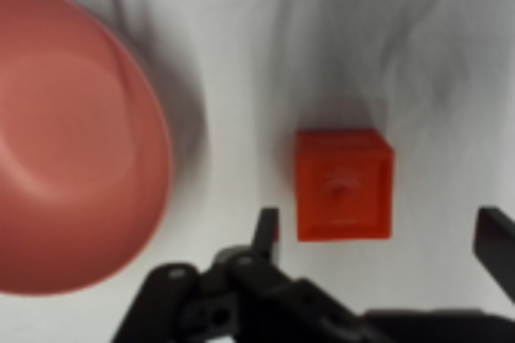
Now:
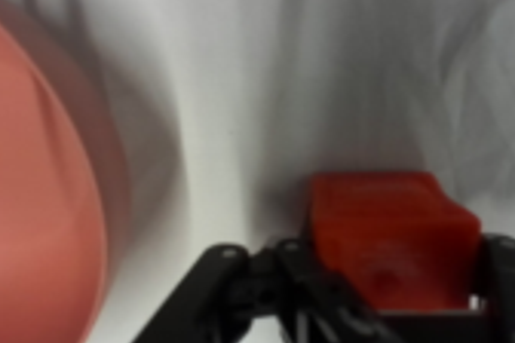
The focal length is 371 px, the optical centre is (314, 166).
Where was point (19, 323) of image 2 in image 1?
[95, 235]
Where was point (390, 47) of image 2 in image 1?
[350, 48]
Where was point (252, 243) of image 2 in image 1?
[255, 183]
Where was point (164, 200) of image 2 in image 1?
[193, 152]
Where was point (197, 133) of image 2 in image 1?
[218, 105]
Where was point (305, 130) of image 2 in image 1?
[292, 104]
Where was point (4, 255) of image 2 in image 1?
[78, 191]
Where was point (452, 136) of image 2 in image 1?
[392, 109]
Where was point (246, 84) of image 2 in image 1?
[252, 71]
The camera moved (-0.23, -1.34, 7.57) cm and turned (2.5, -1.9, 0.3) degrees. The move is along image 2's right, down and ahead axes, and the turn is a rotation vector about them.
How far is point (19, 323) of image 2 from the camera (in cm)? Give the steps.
In image 1: (95, 235)
Lens distortion: small
With the camera's turn undone = (95, 235) rotated by (-2.5, 1.9, -0.3) degrees = (110, 252)
Parallax in x = 110 - 19 = 91 px
Pixels from centre = 110 - 314 = -204 px
Depth = (focal length · move right - pixels from centre · move ahead) / parallax = (371 · (-0.23) - (-204) · 7.57) / 91 = (-85.33 - (-1544.28)) / 91 = 1458.95 / 91 = 16.0 cm
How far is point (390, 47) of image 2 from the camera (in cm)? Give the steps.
In image 1: (350, 48)
Lens distortion: small
With the camera's turn undone = (350, 48) rotated by (-2.5, 1.9, -0.3) degrees = (361, 65)
Parallax in x = 361 - 390 = -29 px
Pixels from centre = 361 - 314 = 47 px
Depth = (focal length · move right - pixels from centre · move ahead) / parallax = (371 · (-0.23) - 47 · 7.57) / (-29) = (-85.33 - 355.79) / (-29) = -441.12 / (-29) = 15.2 cm
